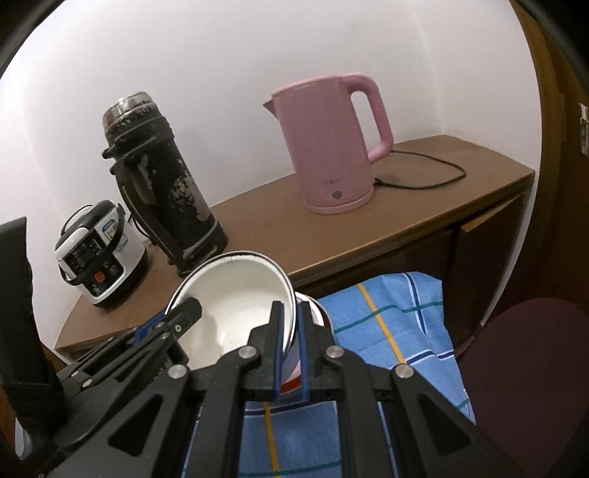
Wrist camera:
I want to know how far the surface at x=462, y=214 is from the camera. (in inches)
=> 11.7
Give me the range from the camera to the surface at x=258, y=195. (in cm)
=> 57.4
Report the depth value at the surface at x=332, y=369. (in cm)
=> 7.2
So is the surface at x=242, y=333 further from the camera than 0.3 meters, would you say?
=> Nope.
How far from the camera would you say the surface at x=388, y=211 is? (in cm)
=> 34.0
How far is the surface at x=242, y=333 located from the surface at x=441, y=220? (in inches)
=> 12.9
